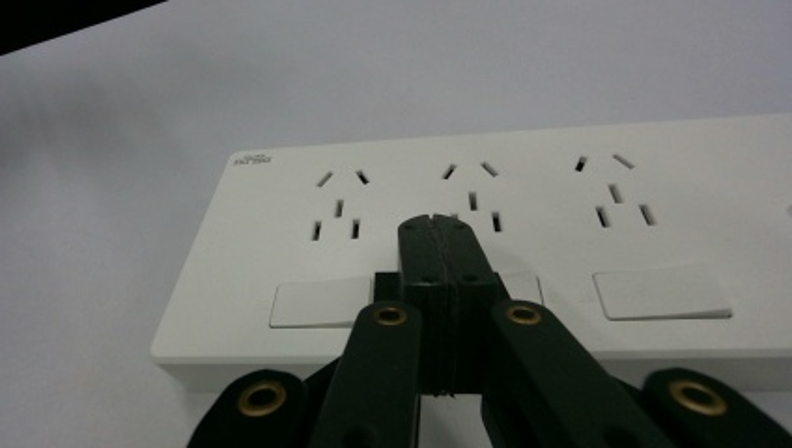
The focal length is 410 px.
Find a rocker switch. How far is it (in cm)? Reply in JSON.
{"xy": [316, 303], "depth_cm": 11.2}
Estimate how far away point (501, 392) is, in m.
0.068
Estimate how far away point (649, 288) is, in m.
0.104
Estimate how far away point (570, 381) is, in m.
0.054
